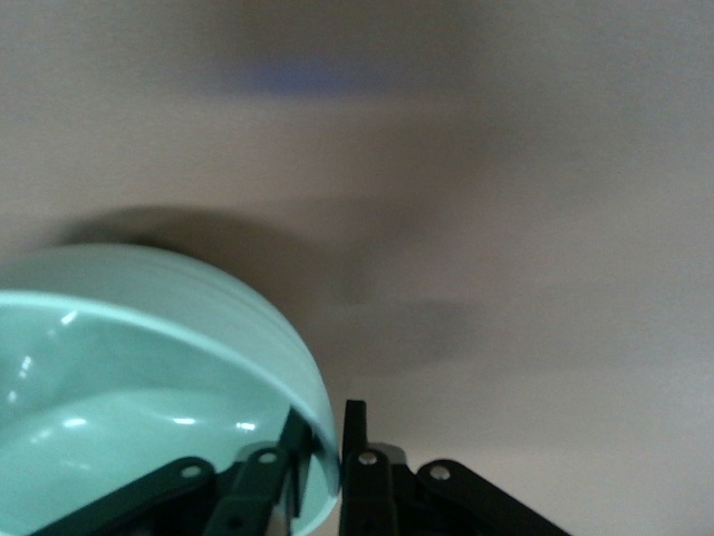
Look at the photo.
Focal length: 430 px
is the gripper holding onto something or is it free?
holding the bowl's edge
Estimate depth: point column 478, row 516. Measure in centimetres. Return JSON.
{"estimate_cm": 9.4}
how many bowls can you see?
just one
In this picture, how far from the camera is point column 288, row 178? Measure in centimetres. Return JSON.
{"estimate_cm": 13.1}
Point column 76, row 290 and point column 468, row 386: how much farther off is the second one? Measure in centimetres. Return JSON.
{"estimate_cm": 9.2}
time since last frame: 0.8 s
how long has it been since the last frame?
it's been 0.8 s since the last frame.
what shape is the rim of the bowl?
the rim is round and curved.
